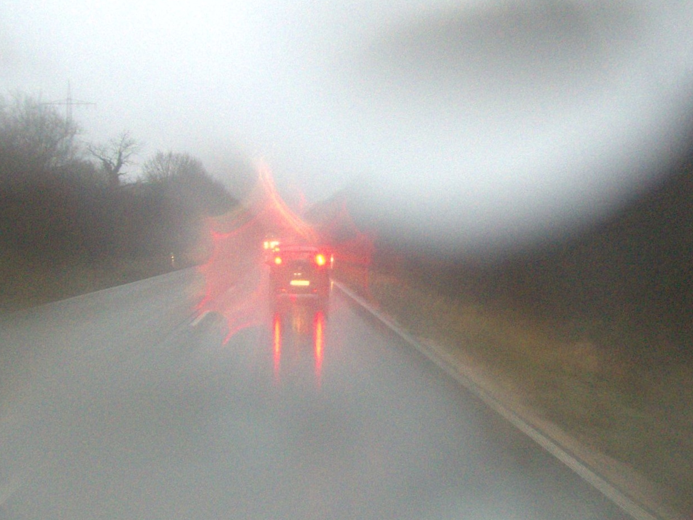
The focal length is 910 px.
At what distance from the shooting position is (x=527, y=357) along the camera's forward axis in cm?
1266

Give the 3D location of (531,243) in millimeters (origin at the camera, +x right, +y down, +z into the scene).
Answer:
(5457, -476, 27272)

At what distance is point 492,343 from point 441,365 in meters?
2.74

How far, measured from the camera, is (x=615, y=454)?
7.19 metres

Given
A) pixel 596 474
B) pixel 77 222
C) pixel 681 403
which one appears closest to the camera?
pixel 596 474

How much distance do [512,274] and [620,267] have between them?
387cm

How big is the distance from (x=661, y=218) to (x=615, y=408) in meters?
9.61

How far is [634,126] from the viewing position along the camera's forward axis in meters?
16.3

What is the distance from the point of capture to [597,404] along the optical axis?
8813 millimetres

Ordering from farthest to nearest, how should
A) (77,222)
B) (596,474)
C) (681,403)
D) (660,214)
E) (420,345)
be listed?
(77,222), (660,214), (420,345), (681,403), (596,474)

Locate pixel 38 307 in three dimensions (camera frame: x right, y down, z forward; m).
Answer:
(-7.06, 1.04, 20.72)

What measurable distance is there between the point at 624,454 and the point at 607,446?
0.95 ft

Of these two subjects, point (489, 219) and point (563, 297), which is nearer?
point (563, 297)

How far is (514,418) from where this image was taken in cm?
847

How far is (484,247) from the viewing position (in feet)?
103

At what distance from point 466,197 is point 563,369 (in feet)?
70.5

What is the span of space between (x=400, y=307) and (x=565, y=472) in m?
15.3

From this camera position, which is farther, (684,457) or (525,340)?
(525,340)

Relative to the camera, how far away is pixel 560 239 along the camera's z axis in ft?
80.5

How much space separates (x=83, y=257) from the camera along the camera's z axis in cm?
4214

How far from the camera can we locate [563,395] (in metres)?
9.37

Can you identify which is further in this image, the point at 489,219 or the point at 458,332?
the point at 489,219

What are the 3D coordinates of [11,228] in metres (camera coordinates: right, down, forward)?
(-11.62, -1.04, 31.15)
